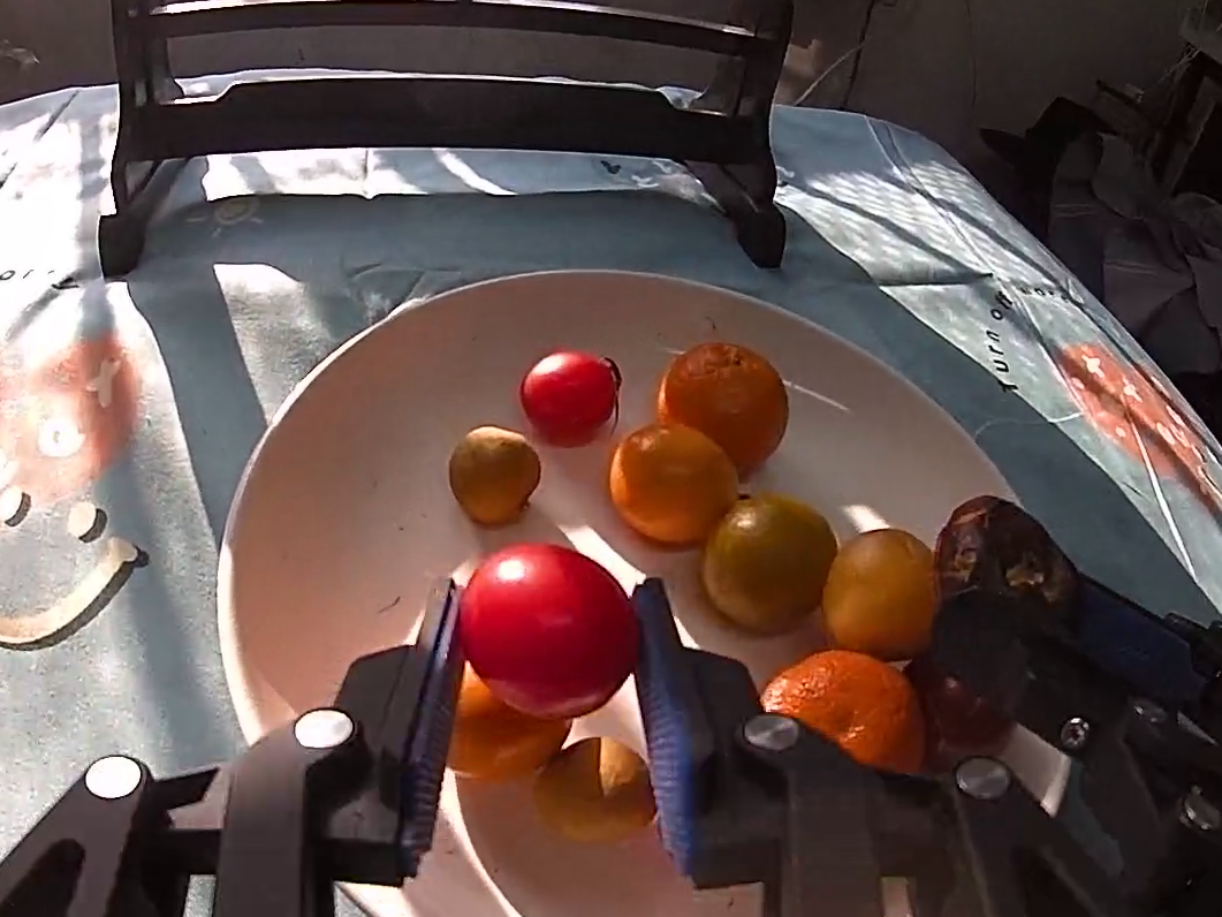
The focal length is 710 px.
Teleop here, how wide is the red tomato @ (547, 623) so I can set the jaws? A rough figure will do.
~3 cm
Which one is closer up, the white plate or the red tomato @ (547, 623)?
the red tomato
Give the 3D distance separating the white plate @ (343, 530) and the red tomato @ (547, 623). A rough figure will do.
~11 cm
